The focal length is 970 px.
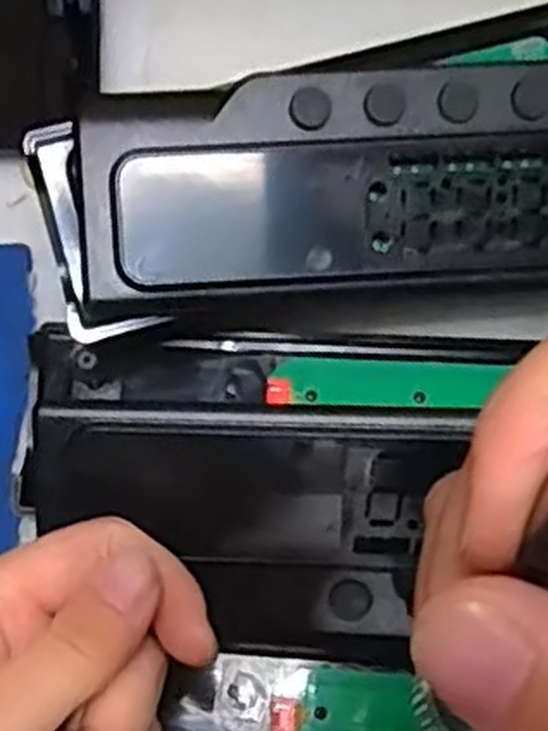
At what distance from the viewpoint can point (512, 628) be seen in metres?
0.112

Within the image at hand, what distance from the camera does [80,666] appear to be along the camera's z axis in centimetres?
21.2

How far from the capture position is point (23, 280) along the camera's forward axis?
1.085ft

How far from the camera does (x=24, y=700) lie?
8.02 inches

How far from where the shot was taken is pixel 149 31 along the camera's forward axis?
37.6 cm

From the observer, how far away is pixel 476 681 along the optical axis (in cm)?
11.2

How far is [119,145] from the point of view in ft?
0.939

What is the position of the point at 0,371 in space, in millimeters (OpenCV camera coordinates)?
(-90, 2, 313)

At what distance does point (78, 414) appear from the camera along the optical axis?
0.266 m

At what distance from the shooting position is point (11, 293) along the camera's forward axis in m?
0.325
